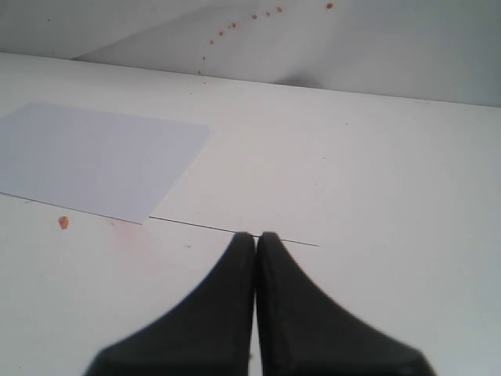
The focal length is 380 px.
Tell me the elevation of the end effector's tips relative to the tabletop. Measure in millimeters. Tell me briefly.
I'd estimate 167 mm.

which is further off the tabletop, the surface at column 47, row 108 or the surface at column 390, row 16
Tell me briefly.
The surface at column 390, row 16 is higher.

